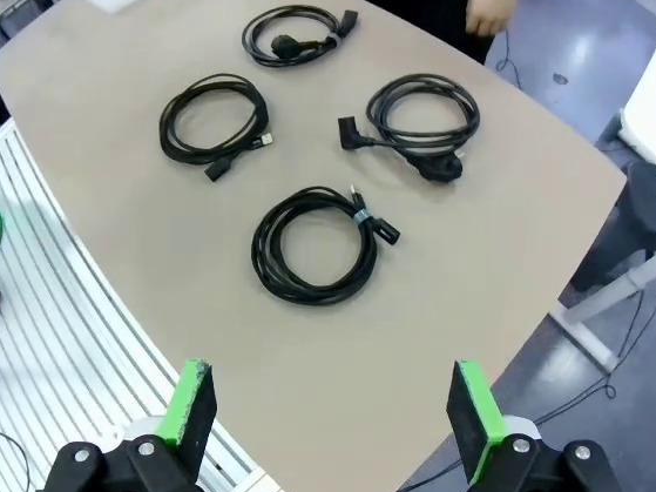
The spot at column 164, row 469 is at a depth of 0.078 meters.
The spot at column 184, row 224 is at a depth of 0.499 meters.
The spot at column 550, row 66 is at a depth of 1.781 meters.
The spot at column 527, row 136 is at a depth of 0.527 meters.
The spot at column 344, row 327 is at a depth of 0.440 meters.
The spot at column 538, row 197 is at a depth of 0.489 meters.
